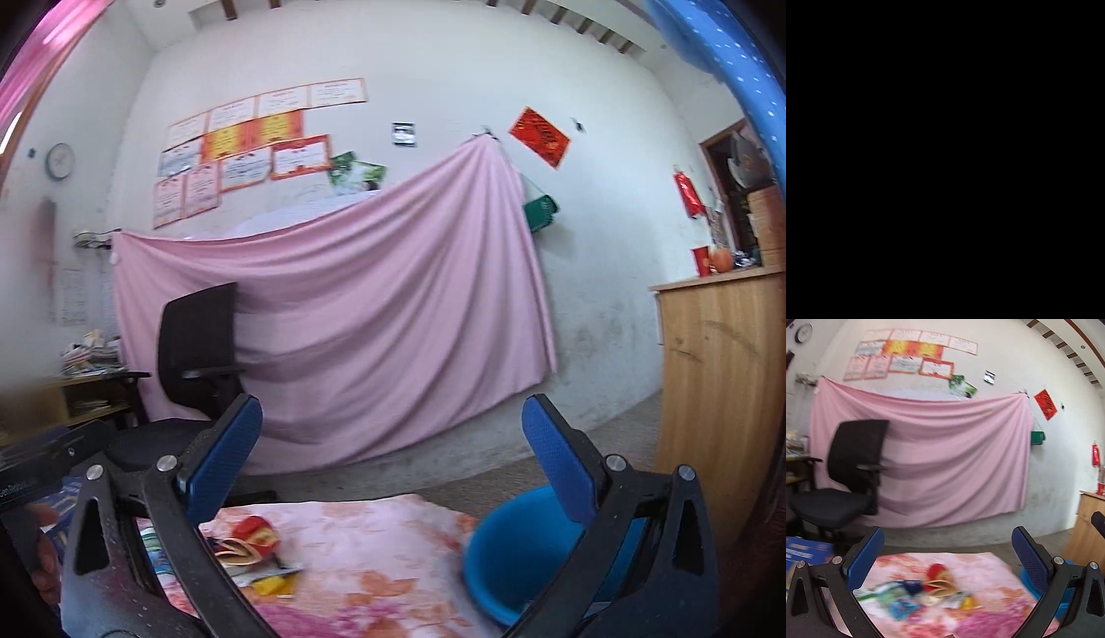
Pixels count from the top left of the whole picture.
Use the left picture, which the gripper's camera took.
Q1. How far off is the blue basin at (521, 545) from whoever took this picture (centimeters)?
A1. 30.8 cm, roughly.

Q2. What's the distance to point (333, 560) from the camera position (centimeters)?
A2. It's about 25.2 cm away.

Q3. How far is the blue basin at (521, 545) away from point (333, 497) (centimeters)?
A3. roughly 100.8 cm

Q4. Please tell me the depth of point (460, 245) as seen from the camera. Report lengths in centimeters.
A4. It's about 115.9 cm away.

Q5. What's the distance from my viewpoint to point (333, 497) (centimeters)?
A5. The depth is 110.3 cm.

